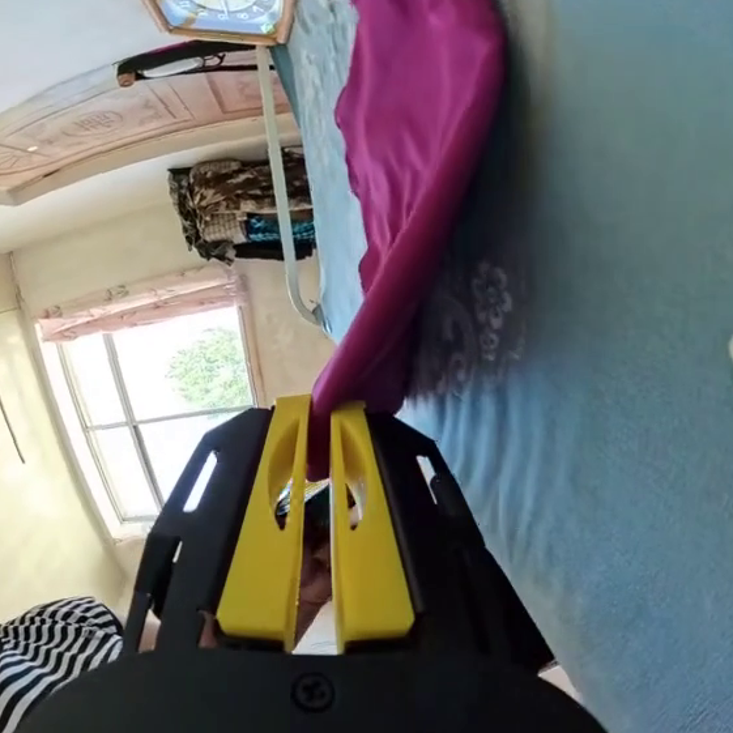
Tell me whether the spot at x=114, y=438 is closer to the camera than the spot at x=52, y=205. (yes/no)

no

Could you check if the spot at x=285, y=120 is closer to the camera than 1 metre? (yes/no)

no

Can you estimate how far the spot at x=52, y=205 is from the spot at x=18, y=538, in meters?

My estimate is 3.13 metres.

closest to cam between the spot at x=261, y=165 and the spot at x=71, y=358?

The spot at x=261, y=165 is nearer the lens.

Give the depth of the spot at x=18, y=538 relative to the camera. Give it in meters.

About 2.23 metres.

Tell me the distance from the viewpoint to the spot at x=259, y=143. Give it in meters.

It's about 2.08 metres away.

